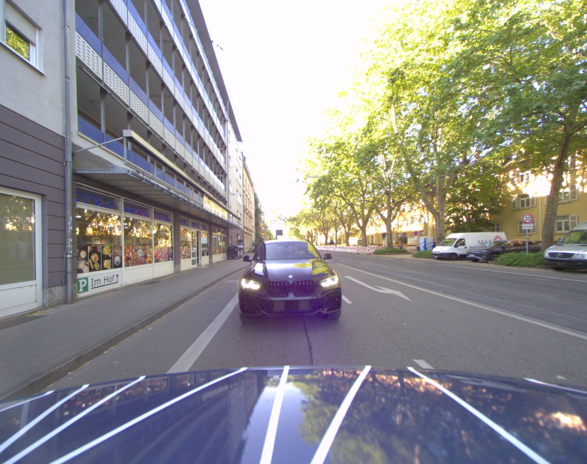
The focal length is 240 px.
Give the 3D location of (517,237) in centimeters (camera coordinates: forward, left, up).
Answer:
(2868, -2602, -77)

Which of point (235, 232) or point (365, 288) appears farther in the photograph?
point (235, 232)

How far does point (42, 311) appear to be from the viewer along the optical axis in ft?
16.0

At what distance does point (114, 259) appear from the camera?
288 inches

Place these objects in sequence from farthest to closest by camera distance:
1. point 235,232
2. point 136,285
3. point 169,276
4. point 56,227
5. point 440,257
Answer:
point 235,232
point 440,257
point 169,276
point 136,285
point 56,227

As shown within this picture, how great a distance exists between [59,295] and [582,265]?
19.4 meters

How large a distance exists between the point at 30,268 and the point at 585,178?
121 ft

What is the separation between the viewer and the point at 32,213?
490 centimetres

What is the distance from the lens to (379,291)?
26.7 feet

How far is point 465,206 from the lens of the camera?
3662cm

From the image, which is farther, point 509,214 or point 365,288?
point 509,214

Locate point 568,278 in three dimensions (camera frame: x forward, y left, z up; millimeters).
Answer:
(11093, -12399, -2107)

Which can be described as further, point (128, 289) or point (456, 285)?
point (456, 285)

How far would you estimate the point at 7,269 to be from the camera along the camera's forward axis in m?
4.40

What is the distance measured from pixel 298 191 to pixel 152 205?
231 ft

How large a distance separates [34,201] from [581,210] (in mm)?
36610

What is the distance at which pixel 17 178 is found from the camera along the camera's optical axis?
456 centimetres

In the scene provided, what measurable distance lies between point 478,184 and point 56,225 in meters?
37.3

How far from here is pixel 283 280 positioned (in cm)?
418

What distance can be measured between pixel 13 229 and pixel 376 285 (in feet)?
33.4

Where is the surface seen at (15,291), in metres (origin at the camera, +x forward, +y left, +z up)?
(4.47, 5.42, -1.17)

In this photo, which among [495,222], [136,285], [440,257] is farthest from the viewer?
[495,222]

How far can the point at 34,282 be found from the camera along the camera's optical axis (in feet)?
15.9
